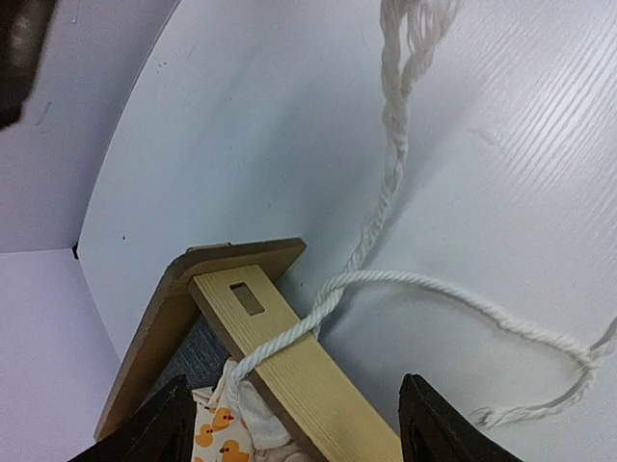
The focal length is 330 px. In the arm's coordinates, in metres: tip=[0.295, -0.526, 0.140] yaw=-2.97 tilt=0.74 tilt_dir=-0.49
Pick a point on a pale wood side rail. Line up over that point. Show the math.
Pale wood side rail: at (290, 366)
Where the gripper would land: (416, 305)
Offset right in the picture ≈ -0.042 m
Offset up in the picture ≈ -0.021 m
Picture right, in the arm's axes = (cos(yaw), sin(yaw)) = (cos(-2.97), sin(-2.97)) = (-0.985, -0.171)
Picture up, in the arm's axes = (-sin(yaw), cos(yaw)) = (0.171, -0.985)
Move = offset right × picture right + offset up × picture up = -0.042 × (-0.985, -0.171) + (-0.021) × (0.171, -0.985) = (0.038, 0.028) m
New position = tip + move = (0.295, -0.526) + (0.038, 0.028) = (0.333, -0.498) m
Length of the move = √(0.038² + 0.028²) = 0.047 m
Lined up to begin with (within 0.02 m)? 0.047 ≥ 0.02, so no
